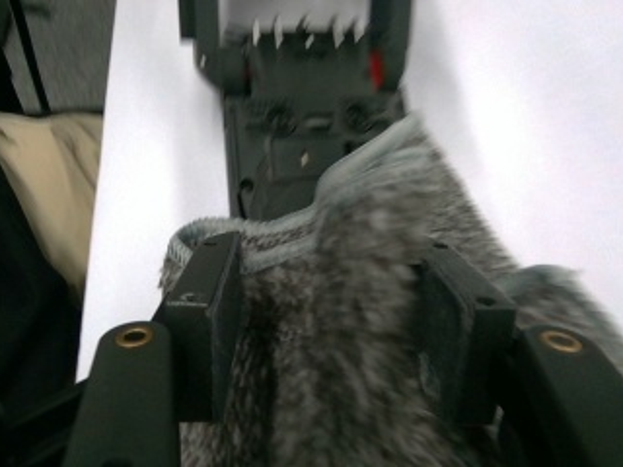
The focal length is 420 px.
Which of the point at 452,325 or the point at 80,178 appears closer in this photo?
the point at 452,325

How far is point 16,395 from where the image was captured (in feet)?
0.676

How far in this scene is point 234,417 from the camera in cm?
9.0

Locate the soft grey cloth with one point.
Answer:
(353, 322)

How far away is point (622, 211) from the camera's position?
19.3 centimetres

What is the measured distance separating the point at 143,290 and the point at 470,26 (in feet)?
0.687

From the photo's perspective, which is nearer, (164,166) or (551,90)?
(164,166)

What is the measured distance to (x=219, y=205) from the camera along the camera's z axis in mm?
171

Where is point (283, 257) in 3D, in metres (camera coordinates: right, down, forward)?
(-0.007, 0.005, 0.095)

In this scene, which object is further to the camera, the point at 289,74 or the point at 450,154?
the point at 450,154

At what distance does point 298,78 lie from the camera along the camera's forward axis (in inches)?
5.54

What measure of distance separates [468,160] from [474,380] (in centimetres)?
14.0

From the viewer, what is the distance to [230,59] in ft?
0.476

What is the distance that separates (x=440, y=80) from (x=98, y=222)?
171mm

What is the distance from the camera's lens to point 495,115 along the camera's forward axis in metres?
0.206

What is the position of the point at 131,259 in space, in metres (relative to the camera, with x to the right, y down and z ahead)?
(-0.070, 0.010, 0.158)

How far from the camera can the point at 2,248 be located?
220mm

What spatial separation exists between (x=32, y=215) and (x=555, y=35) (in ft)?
1.043
